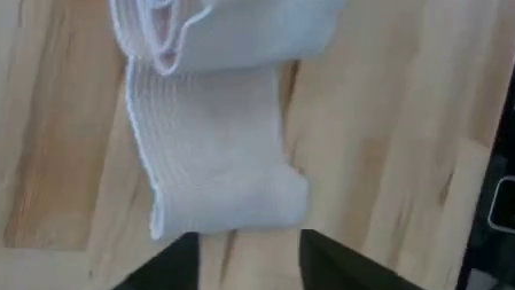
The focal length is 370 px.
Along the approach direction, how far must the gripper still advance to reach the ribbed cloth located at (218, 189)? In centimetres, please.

6.9 centimetres

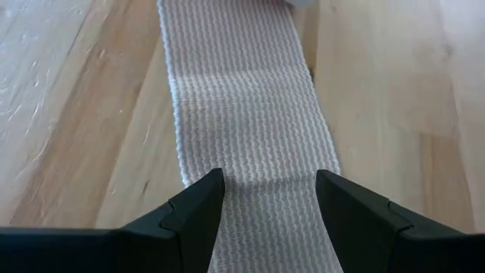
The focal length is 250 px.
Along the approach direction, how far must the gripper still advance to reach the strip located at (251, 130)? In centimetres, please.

0.8 centimetres

